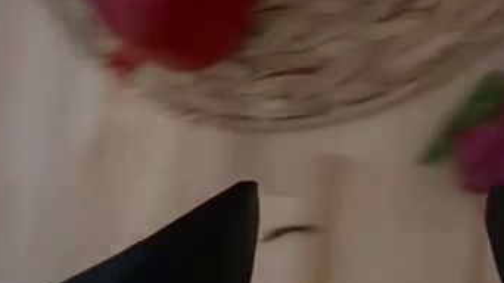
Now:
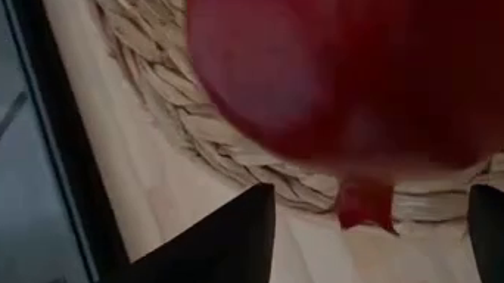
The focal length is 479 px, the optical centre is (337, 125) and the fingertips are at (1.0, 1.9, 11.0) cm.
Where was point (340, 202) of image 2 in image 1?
[117, 53]
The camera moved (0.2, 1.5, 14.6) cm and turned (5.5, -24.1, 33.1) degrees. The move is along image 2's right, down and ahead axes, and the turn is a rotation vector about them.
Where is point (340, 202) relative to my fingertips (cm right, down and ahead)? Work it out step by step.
Same point in image 1: (117, 53)
Lens distortion: too large to triangulate
Estimated depth ~ 10.3 cm
Right of the camera = (x - centre x) * depth / focal length = (340 - 337) * 10.3 / 479 = 0.1 cm
Down from the camera = (y - centre y) * depth / focal length = (202 - 125) * 10.3 / 479 = 1.7 cm
From the fingertips = (right, down, depth) - fingertips = (0.1, 1.7, 10.3) - (1.0, 1.9, 11.0) = (-0.9, -0.2, -0.7) cm
Between the fingers? yes
